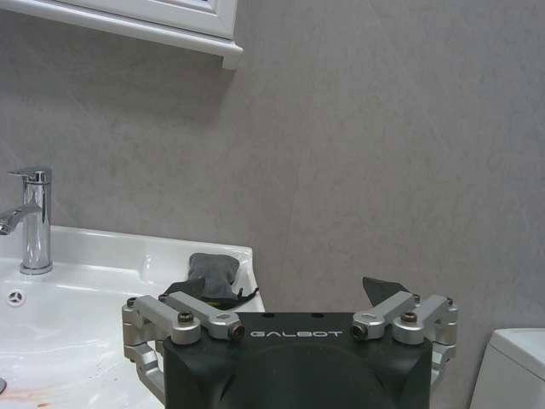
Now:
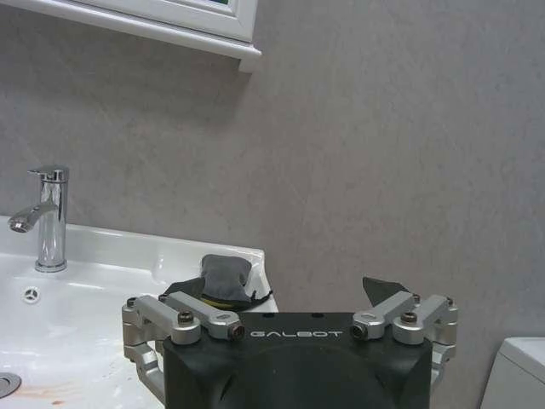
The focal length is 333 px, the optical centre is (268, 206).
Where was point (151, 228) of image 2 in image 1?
[138, 228]
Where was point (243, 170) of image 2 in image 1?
[230, 168]
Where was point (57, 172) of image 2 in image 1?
[39, 173]
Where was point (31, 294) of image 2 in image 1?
[16, 297]
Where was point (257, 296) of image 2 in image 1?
[244, 294]
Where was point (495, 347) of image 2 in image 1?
[485, 338]
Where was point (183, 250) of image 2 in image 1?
[170, 250]
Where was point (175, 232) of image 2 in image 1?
[163, 231]
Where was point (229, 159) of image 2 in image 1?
[215, 158]
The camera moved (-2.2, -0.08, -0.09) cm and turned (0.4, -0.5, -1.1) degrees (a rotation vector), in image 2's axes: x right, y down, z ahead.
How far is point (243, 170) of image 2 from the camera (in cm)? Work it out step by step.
Match in image 1: (230, 168)
Lens distortion: small
Without the rotation = (230, 168) rotated by (-0.4, 0.5, 1.1) degrees = (234, 170)
Parallax in x = 234 - 243 = -9 px, too small to triangulate
Estimated depth ≈ 70.2 cm
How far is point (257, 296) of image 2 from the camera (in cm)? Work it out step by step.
Match in image 1: (244, 294)
Lens distortion: small
Without the rotation = (244, 294) rotated by (-0.4, 0.5, 1.1) degrees = (245, 296)
Parallax in x = 245 - 257 = -12 px
Pixels from centre = 245 - 268 = -23 px
Depth = (focal length × move right - pixels from centre × move ahead) / parallax = (333 × (-2.2) - (-23) × (-0.09)) / (-12) = (-732.6 - 2.07) / (-12) = -734.67 / (-12) = 61.2 cm
